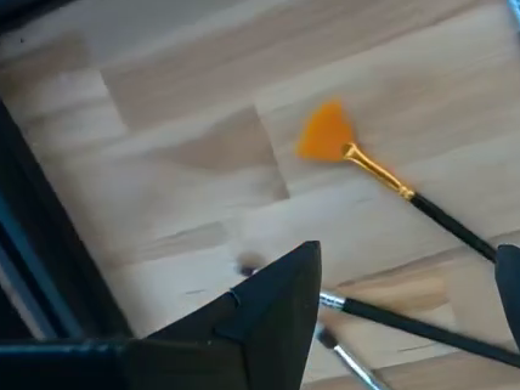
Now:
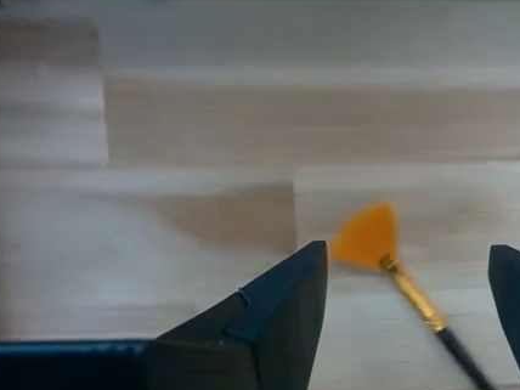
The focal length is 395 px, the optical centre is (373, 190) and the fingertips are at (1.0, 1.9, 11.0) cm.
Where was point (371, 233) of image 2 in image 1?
[328, 130]
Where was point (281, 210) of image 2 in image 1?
[254, 133]
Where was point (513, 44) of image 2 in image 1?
out of view
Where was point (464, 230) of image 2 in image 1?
[415, 102]
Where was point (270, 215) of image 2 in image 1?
[248, 139]
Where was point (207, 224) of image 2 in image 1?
[206, 158]
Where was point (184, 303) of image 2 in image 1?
[212, 222]
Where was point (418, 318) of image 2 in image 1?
[390, 191]
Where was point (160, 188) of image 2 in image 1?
[167, 140]
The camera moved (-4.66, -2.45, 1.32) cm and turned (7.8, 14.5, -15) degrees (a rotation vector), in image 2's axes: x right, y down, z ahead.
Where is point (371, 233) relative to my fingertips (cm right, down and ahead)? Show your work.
In image 1: (328, 130)
Lens distortion: small
Corrected for the turn = (328, 130) rotated by (-7.8, -14.5, 15) degrees = (235, 159)
Parallax in x = 235 − 371 = -136 px
Pixels from centre = 235 − 373 = -138 px
Depth = (focal length × move right − pixels from centre × move ahead) / parallax = (395 × (-4.66) − (-138) × 1.32) / (-136) = (-1840.7 − (-182.16)) / (-136) = -1658.54 / (-136) = 12.2 cm
Right of the camera = (x − centre x) × depth / focal length = (371 − 373) × 12.2 / 395 = -0.1 cm
Down from the camera = (y − centre y) × depth / focal length = (233 − 190) × 12.2 / 395 = 1.3 cm
Offset = (right, down, depth) − fingertips = (-0.1, 1.3, 12.2) − (1.0, 1.9, 11.0) = (-1.1, -0.6, 1.2) cm
If I closed now, would that point be between the fingertips? maybe
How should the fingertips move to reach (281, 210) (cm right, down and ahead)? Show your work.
In image 1: (254, 133)
Lens distortion: small
Corrected for the turn = (254, 133) rotated by (-7.8, -14.5, 15) degrees = (152, 138)
Parallax in x = 152 − 281 = -129 px
Pixels from centre = 152 − 373 = -221 px
Depth = (focal length × move right − pixels from centre × move ahead) / parallax = (395 × (-4.66) − (-221) × 1.32) / (-129) = (-1840.7 − (-291.72)) / (-129) = -1548.98 / (-129) = 12.0 cm
Right of the camera = (x − centre x) × depth / focal length = (281 − 373) × 12.0 / 395 = -2.8 cm
Down from the camera = (y − centre y) × depth / focal length = (210 − 190) × 12.0 / 395 = 0.6 cm
Offset = (right, down, depth) − fingertips = (-2.8, 0.6, 12.0) − (1.0, 1.9, 11.0) = (-3.8, -1.3, 1.0) cm
If I closed now, would that point be between the fingertips? maybe
